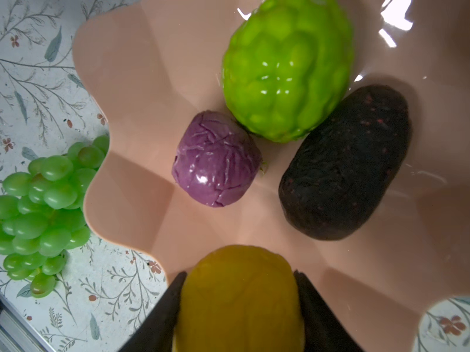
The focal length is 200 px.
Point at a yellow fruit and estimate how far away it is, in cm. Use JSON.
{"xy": [240, 303], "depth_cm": 6.9}
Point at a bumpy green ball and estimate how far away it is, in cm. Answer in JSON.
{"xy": [289, 54], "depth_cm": 8.1}
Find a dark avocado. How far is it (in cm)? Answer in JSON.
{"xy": [344, 166], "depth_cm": 9.8}
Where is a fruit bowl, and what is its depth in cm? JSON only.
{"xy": [444, 241], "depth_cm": 10.8}
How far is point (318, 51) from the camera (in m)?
0.08
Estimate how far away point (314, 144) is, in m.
0.11
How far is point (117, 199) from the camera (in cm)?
13.1
